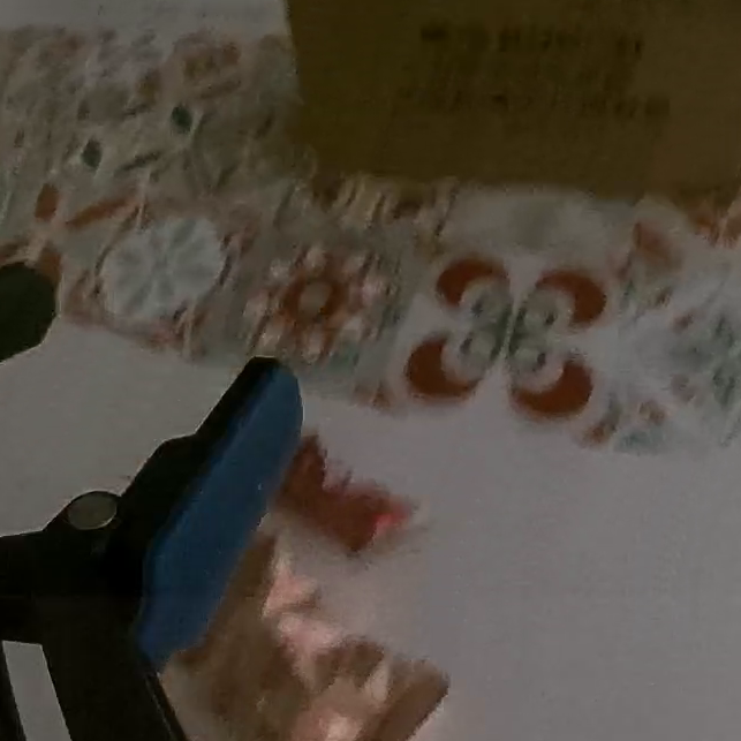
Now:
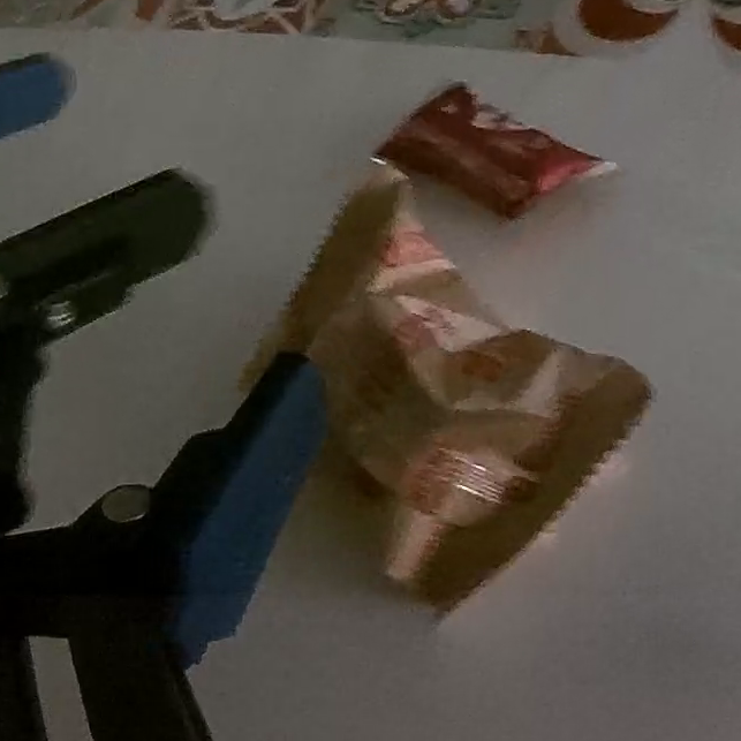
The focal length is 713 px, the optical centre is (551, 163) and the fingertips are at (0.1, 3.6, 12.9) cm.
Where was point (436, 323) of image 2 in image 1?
[307, 632]
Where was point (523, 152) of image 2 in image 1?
[362, 500]
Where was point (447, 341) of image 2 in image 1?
[315, 643]
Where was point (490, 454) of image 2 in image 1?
[347, 718]
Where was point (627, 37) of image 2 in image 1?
[442, 396]
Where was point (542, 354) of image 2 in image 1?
[377, 657]
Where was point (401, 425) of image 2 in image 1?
[289, 702]
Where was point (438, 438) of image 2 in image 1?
[314, 708]
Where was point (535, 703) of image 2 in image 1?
out of view
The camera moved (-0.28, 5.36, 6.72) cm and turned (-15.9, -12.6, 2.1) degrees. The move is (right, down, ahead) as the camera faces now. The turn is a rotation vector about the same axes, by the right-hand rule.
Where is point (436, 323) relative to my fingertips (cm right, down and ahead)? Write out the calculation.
Match in image 1: (307, 632)
Lens distortion: too large to triangulate
Estimated depth: about 13.1 cm
Right of the camera = (x - centre x) * depth / focal length = (436 - 551) * 13.1 / 713 = -2.1 cm
Down from the camera = (y - centre y) * depth / focal length = (323 - 163) * 13.1 / 713 = 2.9 cm
From the fingertips = (right, down, depth) - fingertips = (-2.1, 2.9, 13.1) - (0.1, 3.6, 12.9) = (-2.2, -0.7, 0.2) cm
Between the fingers? maybe
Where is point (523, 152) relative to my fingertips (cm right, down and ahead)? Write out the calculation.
Match in image 1: (362, 500)
Lens distortion: too large to triangulate
Estimated depth: about 17.0 cm
Right of the camera = (x - centre x) * depth / focal length = (523 - 551) * 17.0 / 713 = -0.7 cm
Down from the camera = (y - centre y) * depth / focal length = (152 - 163) * 17.0 / 713 = -0.3 cm
From the fingertips = (right, down, depth) - fingertips = (-0.7, -0.3, 17.0) - (0.1, 3.6, 12.9) = (-0.8, -3.9, 4.1) cm
Between the fingers? no
